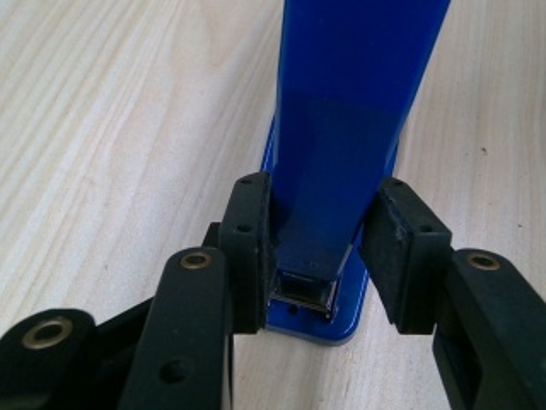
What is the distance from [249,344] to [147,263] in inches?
2.03

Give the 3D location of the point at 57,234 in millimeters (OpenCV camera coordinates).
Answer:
(-88, 12, 155)

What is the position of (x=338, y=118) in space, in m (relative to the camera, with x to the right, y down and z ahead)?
(0.011, -0.015, 0.063)

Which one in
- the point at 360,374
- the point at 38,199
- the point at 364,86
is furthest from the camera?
the point at 38,199

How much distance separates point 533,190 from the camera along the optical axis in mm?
164

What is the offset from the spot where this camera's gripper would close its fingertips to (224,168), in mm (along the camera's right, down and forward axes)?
(-38, -18, 56)

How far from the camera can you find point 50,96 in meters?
0.18

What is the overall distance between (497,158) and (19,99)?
8.96 inches

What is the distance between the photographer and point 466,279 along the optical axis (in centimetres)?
5.5

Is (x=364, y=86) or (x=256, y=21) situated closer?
(x=364, y=86)

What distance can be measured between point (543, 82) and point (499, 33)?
38mm

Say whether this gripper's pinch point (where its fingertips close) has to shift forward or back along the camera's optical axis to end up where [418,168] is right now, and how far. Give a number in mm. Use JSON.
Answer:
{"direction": "forward", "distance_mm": 56}

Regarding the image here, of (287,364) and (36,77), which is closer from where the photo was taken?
(287,364)

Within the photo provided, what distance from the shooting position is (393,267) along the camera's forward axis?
0.230 ft

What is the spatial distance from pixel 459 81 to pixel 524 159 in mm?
52

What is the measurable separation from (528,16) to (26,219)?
280 mm

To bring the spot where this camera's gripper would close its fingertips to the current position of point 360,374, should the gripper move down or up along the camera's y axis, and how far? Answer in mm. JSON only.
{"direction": "down", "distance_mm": 61}

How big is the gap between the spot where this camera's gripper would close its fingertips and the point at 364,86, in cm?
5.7

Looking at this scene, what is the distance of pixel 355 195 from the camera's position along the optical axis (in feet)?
0.25

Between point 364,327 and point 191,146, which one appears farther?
point 191,146

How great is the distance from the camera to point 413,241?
0.06m

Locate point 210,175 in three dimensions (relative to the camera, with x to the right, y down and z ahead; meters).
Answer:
(-0.027, -0.013, 0.165)

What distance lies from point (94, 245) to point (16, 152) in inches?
2.33

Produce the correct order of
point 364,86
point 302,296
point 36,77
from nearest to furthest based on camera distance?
point 364,86 < point 302,296 < point 36,77

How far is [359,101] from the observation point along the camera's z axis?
60 mm

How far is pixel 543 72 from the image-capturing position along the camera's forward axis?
0.626 ft

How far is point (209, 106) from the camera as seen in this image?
179 mm
